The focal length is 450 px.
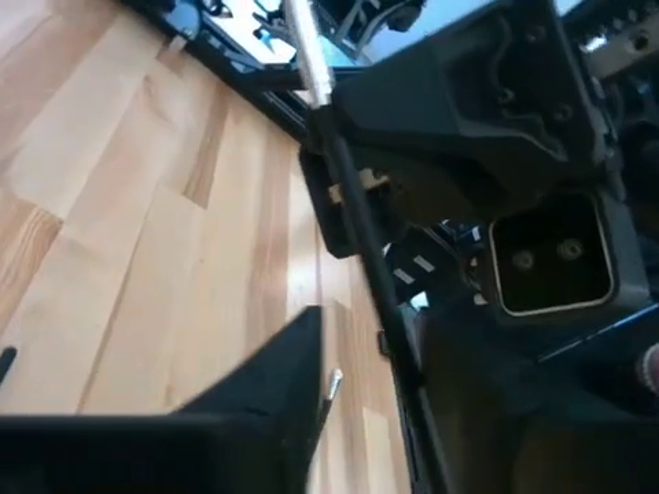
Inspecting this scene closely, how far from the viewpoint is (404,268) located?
74.6 cm

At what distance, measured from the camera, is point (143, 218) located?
318mm

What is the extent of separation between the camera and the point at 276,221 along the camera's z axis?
44.3 centimetres

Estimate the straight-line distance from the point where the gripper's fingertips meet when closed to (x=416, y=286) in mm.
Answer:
684

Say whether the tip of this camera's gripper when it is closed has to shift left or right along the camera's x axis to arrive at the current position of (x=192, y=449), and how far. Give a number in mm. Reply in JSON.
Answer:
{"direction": "left", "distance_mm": 22}

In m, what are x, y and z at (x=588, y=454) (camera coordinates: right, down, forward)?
(0.028, 0.022, 0.047)

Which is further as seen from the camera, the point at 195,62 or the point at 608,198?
the point at 195,62

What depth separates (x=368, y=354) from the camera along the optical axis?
436 mm

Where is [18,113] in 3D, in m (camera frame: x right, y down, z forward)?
(-0.201, -0.087, 0.287)

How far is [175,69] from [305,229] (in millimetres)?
210

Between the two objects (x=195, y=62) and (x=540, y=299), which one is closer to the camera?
(x=540, y=299)

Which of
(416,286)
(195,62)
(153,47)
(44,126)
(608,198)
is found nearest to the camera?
(608,198)

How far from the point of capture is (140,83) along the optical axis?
15.75 inches

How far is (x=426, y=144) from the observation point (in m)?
0.12

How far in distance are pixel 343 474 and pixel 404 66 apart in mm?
301

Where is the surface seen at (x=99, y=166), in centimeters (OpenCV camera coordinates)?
(-16.2, -5.7, 31.4)

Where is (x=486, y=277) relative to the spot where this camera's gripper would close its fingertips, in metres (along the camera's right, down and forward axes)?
(0.049, -0.008, 0.059)

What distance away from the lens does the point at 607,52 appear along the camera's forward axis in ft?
0.43

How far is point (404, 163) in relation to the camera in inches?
5.32

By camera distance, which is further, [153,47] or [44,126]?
[153,47]

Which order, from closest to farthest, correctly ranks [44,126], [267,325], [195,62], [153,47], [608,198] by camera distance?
1. [608,198]
2. [44,126]
3. [267,325]
4. [153,47]
5. [195,62]

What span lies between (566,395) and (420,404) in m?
0.04

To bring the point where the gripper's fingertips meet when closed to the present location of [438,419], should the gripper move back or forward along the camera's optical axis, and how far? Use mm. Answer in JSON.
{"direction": "back", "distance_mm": 18}

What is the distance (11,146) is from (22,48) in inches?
3.84

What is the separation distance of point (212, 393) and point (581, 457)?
4.8cm

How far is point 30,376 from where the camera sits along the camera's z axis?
212mm

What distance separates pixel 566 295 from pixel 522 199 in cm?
3.9
